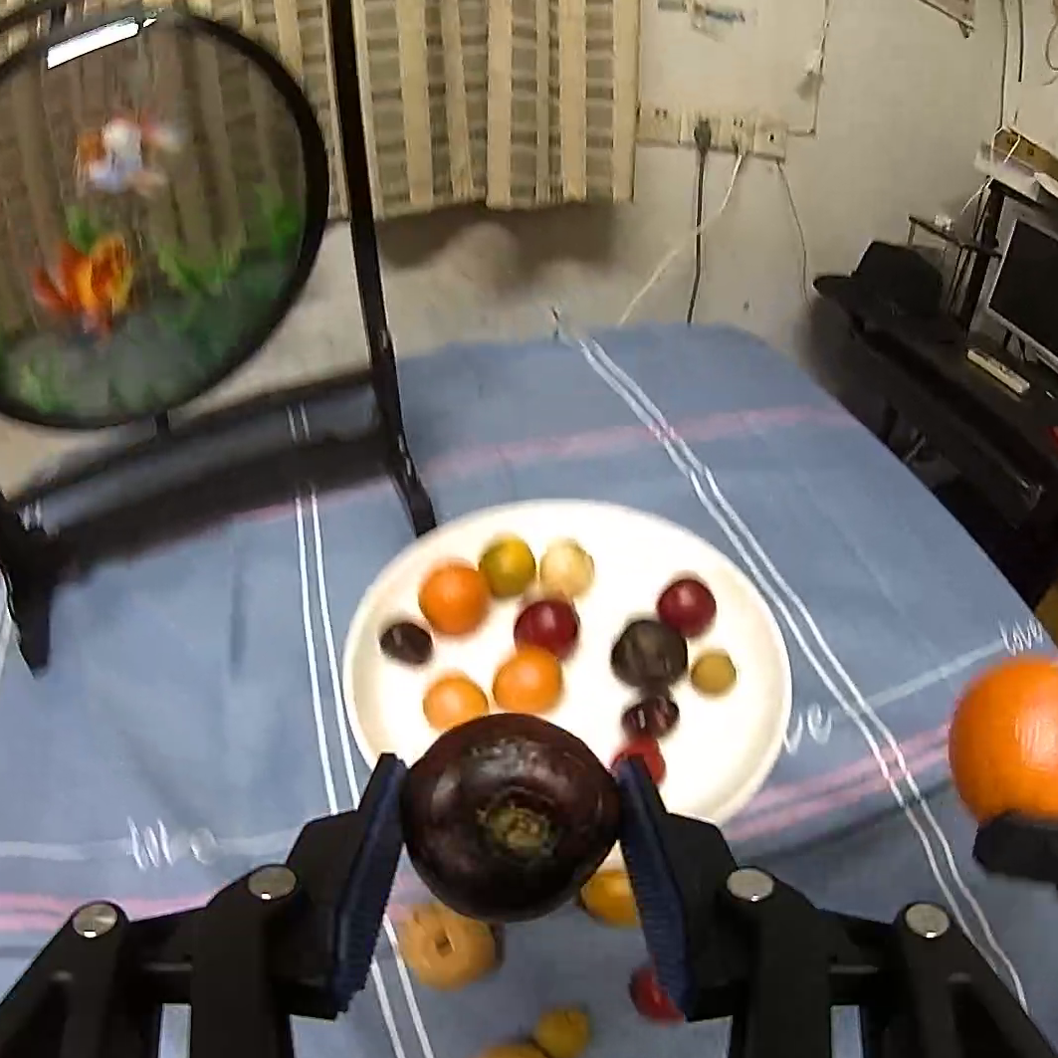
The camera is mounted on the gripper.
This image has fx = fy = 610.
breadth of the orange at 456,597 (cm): 4.2
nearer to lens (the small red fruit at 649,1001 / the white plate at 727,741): small red fruit
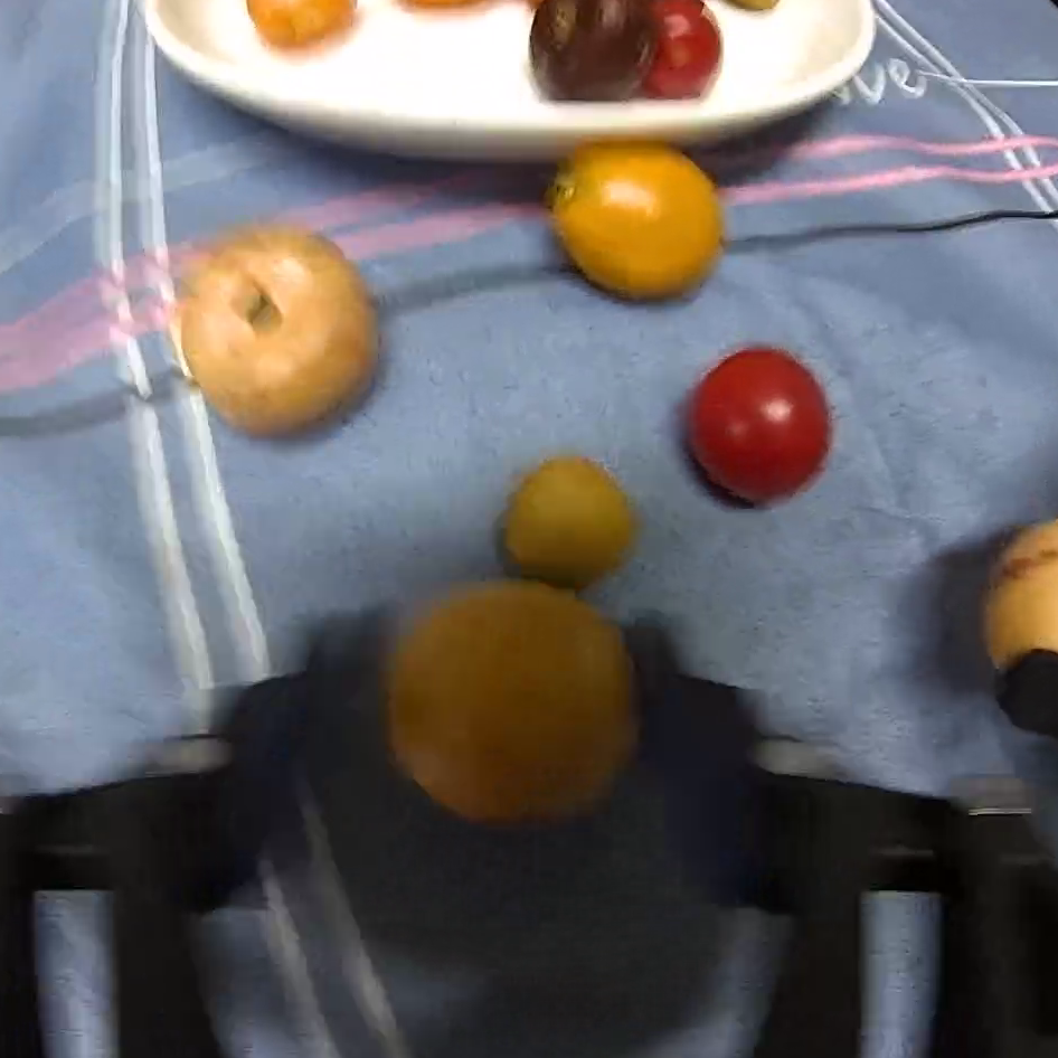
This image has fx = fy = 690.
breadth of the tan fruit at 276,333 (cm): 4.2
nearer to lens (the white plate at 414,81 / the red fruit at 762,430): red fruit
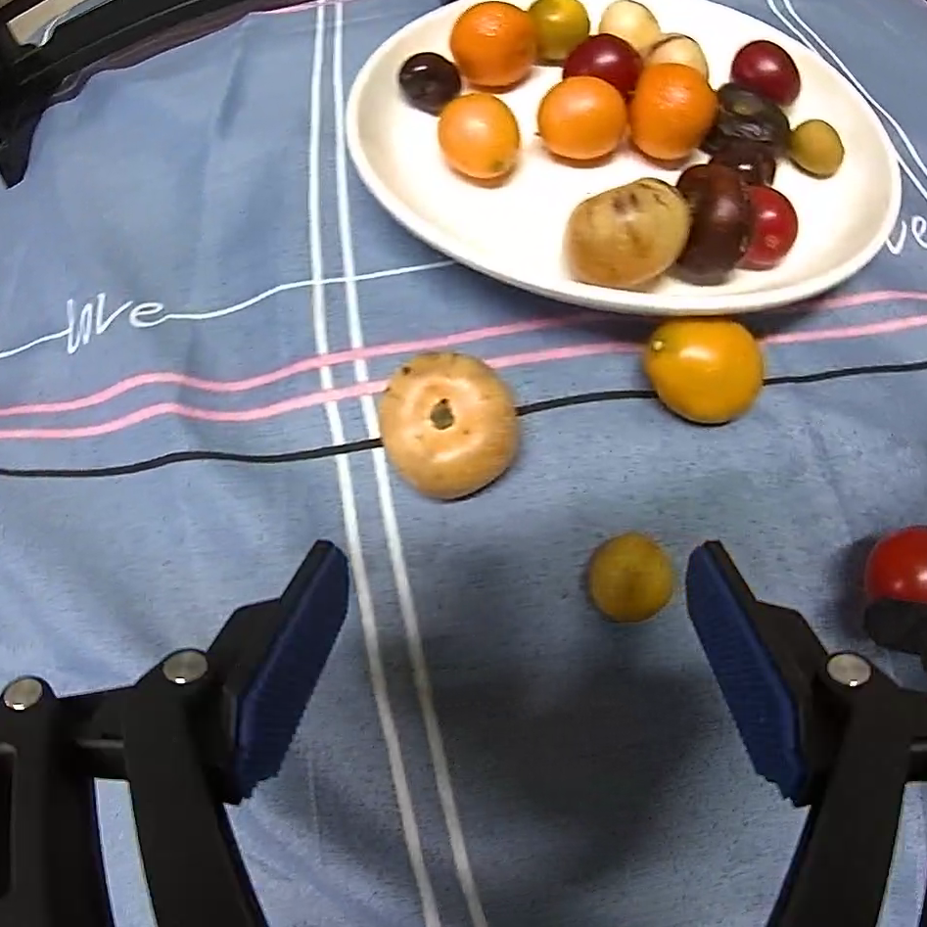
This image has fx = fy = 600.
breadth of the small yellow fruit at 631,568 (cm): 2.6
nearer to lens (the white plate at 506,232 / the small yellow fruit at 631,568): small yellow fruit
